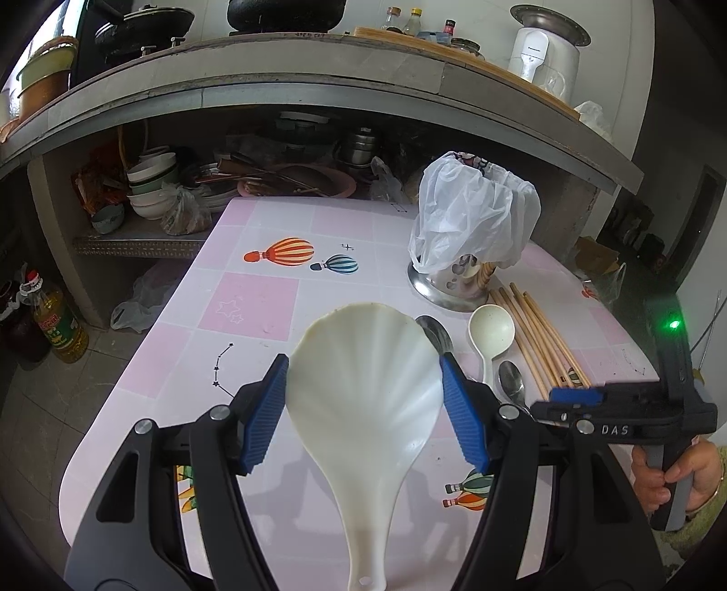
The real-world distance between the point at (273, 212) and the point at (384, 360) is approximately 0.38m.
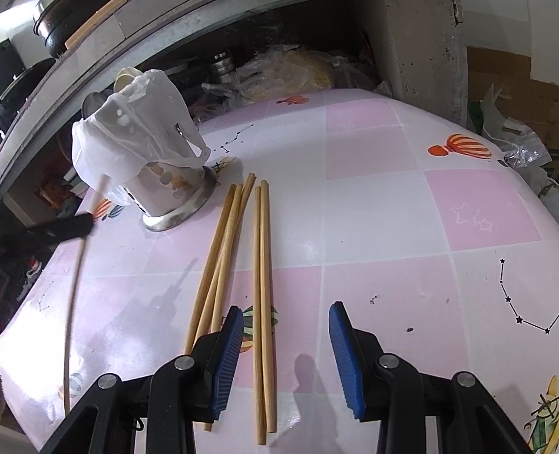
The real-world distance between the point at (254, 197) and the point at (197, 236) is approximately 0.07m.
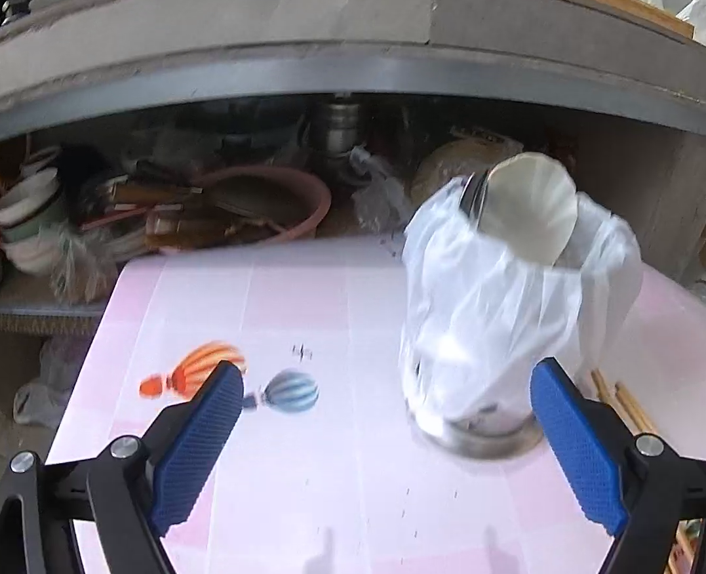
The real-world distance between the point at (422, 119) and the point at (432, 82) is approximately 0.43m.
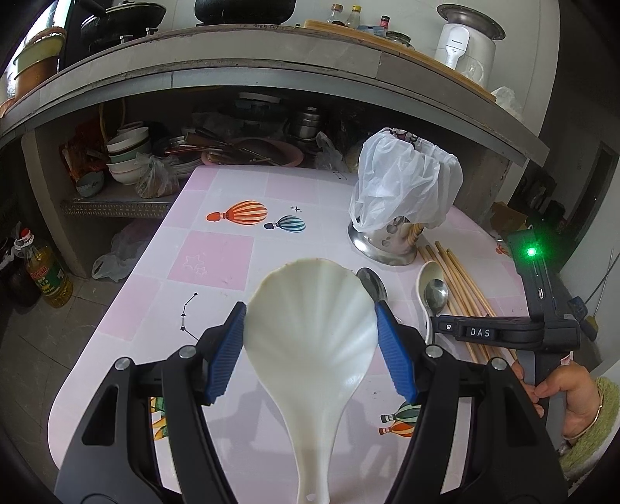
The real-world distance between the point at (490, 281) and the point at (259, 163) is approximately 0.56m.
